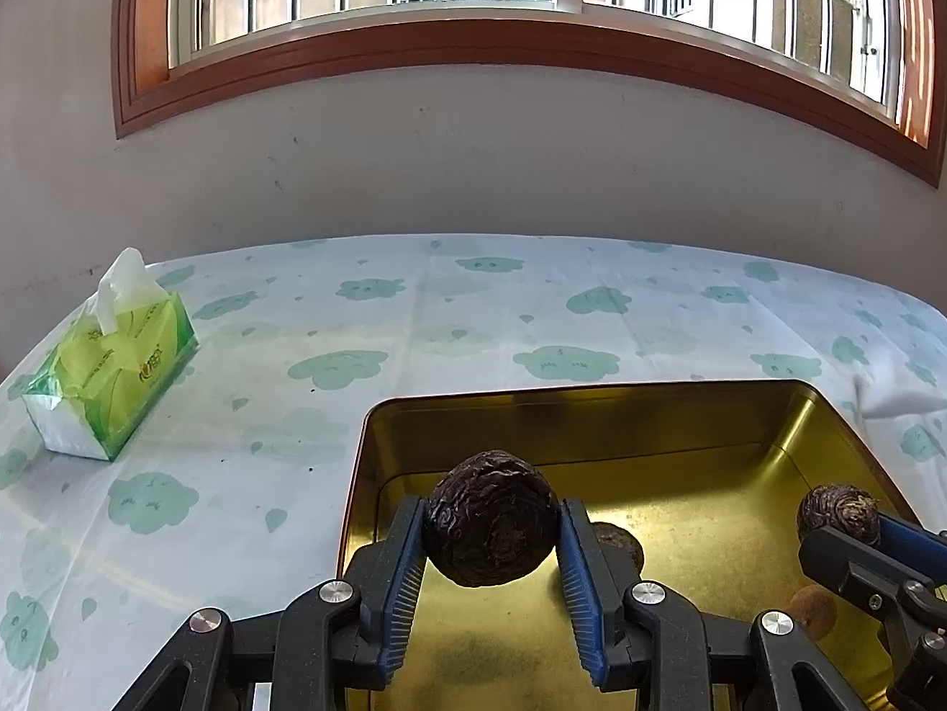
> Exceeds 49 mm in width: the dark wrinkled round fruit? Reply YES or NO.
NO.
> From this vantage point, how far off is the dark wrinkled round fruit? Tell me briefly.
Estimated at 107 mm.
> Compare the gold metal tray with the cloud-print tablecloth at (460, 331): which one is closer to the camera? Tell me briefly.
It's the gold metal tray.
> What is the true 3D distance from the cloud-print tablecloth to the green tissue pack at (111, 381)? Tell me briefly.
About 256 mm.
